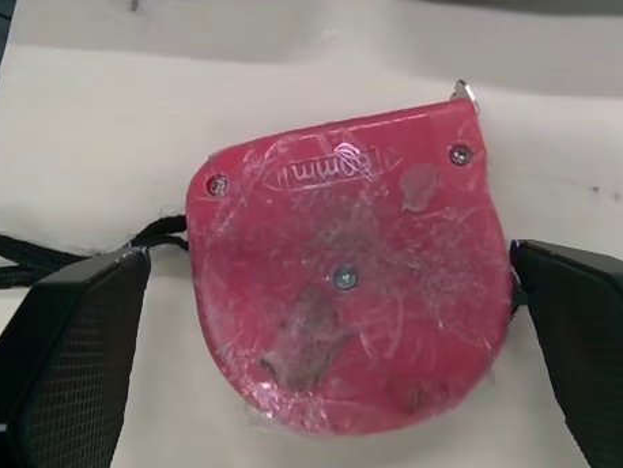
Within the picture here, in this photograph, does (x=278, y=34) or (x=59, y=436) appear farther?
(x=278, y=34)

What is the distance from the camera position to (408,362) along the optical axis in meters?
0.092

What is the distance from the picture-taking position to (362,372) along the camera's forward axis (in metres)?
0.093

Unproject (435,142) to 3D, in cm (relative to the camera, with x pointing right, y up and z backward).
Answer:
(2.3, 1.7, -9.8)

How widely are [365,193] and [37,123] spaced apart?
0.079 m

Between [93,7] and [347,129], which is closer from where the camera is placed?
[347,129]

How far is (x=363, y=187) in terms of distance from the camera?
0.098 m

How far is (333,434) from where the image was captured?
3.63 inches

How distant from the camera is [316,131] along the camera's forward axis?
10.0cm

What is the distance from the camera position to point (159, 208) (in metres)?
0.116

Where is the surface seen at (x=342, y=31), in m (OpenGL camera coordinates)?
(0.007, 0.046, -0.121)

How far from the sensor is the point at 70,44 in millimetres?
123

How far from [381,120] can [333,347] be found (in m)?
0.042

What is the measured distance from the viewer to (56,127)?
0.120 metres

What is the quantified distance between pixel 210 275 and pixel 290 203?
20mm

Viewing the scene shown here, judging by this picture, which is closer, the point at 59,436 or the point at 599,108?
the point at 59,436

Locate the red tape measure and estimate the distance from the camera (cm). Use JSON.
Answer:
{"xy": [346, 275], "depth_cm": 9.5}
